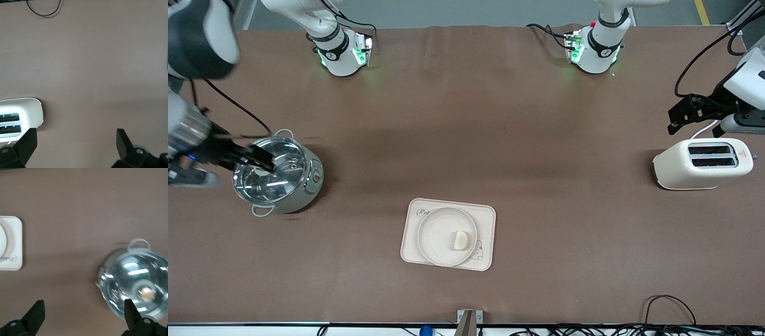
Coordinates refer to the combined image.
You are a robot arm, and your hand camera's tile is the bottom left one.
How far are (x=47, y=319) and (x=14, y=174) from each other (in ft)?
2.01

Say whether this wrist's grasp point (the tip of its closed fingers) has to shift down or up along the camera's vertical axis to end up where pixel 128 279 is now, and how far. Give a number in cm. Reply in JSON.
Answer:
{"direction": "down", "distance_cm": 3.9}

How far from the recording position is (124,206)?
52.5 centimetres

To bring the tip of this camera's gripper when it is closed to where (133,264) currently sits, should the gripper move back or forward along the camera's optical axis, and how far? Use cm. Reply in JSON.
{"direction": "forward", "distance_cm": 31.5}

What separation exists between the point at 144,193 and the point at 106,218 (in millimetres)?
179

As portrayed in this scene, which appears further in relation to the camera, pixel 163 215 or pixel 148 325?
pixel 163 215

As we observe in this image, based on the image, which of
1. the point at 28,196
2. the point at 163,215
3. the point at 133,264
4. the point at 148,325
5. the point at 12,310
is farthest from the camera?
the point at 12,310

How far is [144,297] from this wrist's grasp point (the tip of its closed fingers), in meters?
0.30

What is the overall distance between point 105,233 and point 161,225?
0.23m

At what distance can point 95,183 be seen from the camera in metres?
0.53

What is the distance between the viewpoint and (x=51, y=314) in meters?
0.59

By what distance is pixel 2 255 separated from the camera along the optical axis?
1.898 feet

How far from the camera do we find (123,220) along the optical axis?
53.0 cm

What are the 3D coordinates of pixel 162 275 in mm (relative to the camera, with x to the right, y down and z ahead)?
(276, 82, 455)

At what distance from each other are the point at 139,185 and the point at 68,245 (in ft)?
1.19

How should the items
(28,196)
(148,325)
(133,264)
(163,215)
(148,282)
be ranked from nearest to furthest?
(148,325) < (148,282) < (133,264) < (163,215) < (28,196)

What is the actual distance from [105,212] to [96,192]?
0.08 meters

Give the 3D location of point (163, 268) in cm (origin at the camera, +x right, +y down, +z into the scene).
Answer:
(27.3, 5.8, 44.6)

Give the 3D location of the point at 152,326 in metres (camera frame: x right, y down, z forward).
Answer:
(0.050, 0.054, 0.093)

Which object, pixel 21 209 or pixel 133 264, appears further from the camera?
pixel 21 209

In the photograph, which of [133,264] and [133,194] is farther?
[133,194]

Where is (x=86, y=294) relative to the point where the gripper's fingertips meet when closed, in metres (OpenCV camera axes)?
(0.009, 0.118, 0.403)

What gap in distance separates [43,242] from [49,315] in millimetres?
313

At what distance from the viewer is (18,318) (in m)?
0.60

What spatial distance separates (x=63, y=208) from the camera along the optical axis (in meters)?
0.55

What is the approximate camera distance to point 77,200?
53.9 cm

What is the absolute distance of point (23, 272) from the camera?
58.1cm
